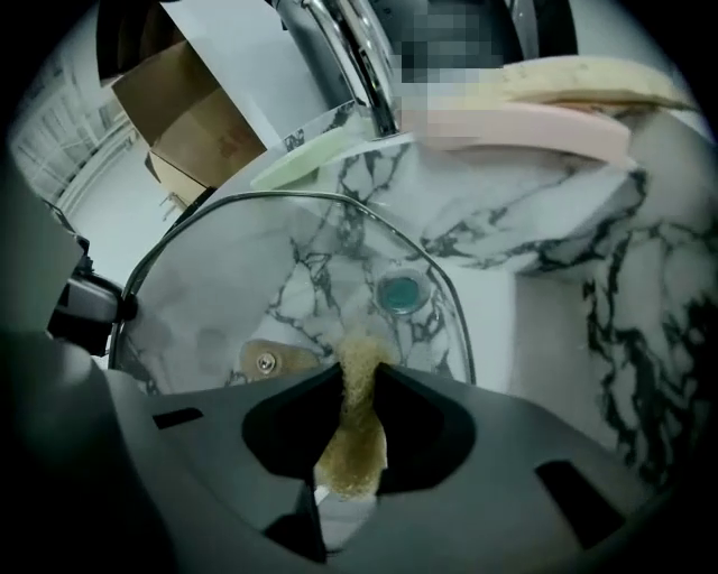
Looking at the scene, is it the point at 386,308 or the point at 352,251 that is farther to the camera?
the point at 352,251

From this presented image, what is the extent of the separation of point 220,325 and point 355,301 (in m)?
0.192

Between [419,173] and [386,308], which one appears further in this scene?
[386,308]

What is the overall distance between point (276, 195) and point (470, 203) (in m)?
0.210

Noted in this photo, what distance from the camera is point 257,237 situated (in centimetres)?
22.4

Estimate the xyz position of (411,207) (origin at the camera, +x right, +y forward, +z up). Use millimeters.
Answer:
(43, 135, 65)

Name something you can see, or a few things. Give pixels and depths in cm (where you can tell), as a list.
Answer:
- pink board (528, 126)
- metal fitting (269, 359): 10.8 cm
- glass pot lid (293, 281)
- chrome faucet (356, 63)
- teal drain (401, 293): 18.0 cm
- yellow-brown sponge (349, 447)

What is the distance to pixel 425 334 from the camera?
145mm

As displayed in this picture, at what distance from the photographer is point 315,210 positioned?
0.616 feet

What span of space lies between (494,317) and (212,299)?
1.048 ft

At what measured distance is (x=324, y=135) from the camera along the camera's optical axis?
0.161 meters

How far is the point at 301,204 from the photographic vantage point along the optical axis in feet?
0.616

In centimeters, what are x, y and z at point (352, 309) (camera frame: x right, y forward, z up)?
(-0.8, 19.2, -2.9)

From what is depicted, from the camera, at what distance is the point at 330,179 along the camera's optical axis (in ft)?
0.463

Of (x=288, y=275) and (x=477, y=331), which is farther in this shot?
(x=288, y=275)

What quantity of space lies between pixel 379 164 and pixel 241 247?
0.682 feet

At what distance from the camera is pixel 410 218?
0.475 feet

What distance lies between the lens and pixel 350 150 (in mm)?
123
